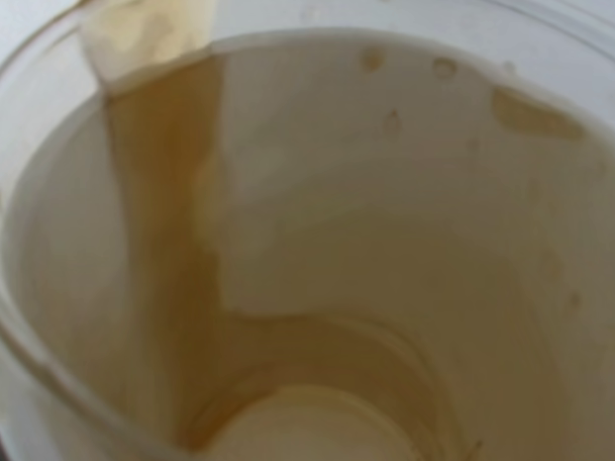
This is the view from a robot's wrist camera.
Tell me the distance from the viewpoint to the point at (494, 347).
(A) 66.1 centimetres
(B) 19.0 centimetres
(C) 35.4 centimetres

(B)

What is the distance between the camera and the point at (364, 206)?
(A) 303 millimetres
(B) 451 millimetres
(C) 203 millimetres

(C)

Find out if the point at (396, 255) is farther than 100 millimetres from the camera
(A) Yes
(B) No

(A)

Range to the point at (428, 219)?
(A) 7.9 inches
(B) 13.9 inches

(A)

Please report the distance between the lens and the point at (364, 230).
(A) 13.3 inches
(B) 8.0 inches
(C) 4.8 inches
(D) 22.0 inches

(B)

